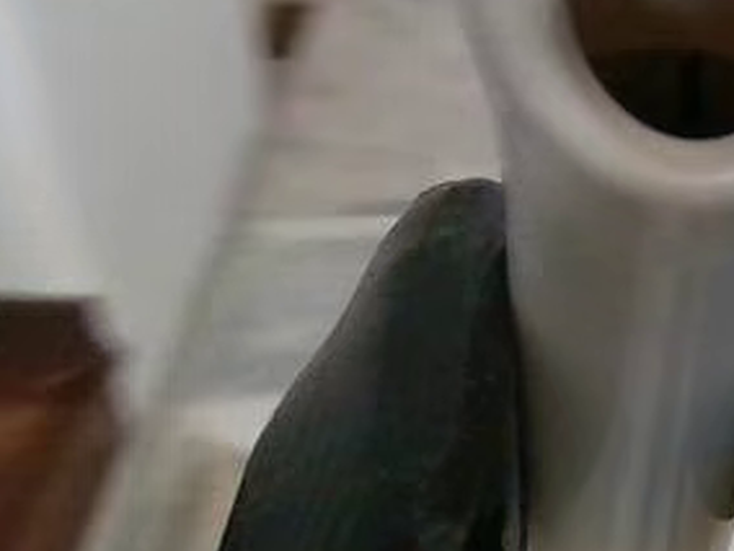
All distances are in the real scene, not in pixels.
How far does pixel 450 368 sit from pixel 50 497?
0.837 metres

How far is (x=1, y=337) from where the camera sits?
92.2 cm

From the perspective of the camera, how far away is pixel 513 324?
0.072 metres

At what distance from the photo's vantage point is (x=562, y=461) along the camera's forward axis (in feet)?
0.258

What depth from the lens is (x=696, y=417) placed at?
0.236 ft

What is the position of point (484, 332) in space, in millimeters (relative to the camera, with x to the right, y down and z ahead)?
(8, 4, 69)

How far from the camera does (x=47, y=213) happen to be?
857 mm

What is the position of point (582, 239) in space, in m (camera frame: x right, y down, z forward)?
(0.013, -0.002, 0.062)

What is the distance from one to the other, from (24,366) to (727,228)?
36.12 inches

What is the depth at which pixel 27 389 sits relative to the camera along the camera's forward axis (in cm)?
91.7

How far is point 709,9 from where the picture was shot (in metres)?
0.060

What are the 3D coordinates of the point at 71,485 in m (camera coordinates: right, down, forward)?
(-0.220, 0.156, 0.880)

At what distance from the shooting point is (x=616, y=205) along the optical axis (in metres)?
0.059

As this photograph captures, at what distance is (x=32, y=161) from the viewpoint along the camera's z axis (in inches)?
32.85
